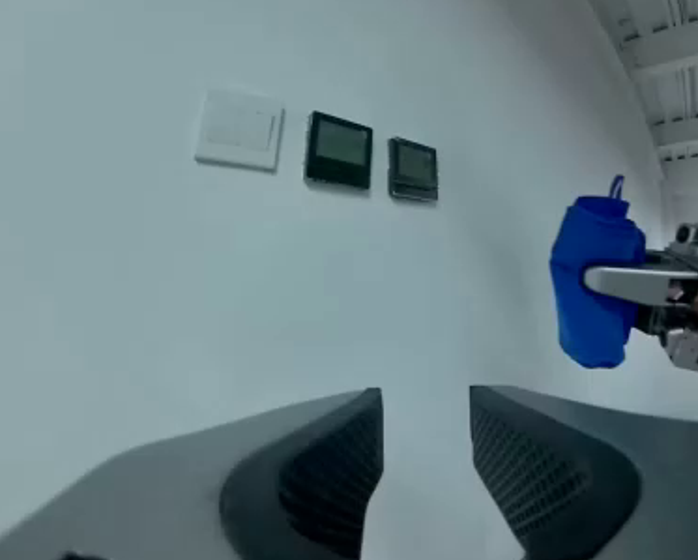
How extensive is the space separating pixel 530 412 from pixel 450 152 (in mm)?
454

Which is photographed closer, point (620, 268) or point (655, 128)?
point (620, 268)

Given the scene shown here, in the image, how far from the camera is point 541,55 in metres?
0.568

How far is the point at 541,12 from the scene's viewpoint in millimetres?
584

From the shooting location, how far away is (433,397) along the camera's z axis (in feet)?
1.396

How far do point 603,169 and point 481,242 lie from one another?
0.931 meters

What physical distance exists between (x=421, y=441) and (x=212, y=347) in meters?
0.338

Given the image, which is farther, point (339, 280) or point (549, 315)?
point (549, 315)

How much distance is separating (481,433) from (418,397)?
1.114ft

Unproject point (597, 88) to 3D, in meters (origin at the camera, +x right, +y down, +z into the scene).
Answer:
(1.100, -0.874, 0.789)

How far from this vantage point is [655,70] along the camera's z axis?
0.819 meters

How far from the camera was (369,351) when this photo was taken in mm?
375

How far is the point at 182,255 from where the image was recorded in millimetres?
279

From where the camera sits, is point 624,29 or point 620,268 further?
point 624,29

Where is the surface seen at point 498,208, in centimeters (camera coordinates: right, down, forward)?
(28.9, -13.8, 48.5)

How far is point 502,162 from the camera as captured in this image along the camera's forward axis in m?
0.490

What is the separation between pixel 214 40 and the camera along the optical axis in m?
0.260

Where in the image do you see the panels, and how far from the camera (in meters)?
[337,150], 0.333 meters
